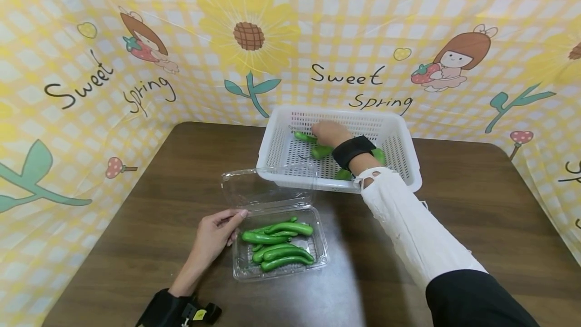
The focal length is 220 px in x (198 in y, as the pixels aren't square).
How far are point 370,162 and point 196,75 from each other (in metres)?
0.434

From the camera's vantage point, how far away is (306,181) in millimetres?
435

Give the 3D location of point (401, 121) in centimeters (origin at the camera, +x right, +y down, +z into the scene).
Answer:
(26.4, -12.1, 57.5)

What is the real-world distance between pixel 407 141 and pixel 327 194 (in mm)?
239

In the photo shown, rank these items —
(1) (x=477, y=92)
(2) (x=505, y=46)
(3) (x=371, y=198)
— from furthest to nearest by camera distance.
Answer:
(1) (x=477, y=92) → (2) (x=505, y=46) → (3) (x=371, y=198)

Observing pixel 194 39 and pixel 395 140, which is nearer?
pixel 194 39

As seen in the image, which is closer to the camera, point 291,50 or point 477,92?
point 291,50

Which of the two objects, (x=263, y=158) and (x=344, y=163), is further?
(x=263, y=158)

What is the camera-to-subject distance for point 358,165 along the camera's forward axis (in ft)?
1.345

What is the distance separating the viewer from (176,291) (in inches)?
13.30

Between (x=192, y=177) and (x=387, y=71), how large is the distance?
547mm

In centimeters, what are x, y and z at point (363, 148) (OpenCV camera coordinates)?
(12.4, -3.1, 42.6)

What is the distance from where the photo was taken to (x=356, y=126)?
0.632 meters

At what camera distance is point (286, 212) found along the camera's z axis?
19.28 inches

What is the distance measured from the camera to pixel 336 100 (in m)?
0.568

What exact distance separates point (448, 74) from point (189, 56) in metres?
0.552

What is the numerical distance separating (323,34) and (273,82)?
0.550 feet

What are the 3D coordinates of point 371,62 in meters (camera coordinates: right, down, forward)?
(0.146, -0.229, 0.452)

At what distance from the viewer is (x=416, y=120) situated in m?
0.623

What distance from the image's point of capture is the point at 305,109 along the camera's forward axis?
0.614 meters

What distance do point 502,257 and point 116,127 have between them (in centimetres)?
87.4

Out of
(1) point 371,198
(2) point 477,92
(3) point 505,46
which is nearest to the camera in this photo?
(1) point 371,198

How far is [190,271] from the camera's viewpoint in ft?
1.170
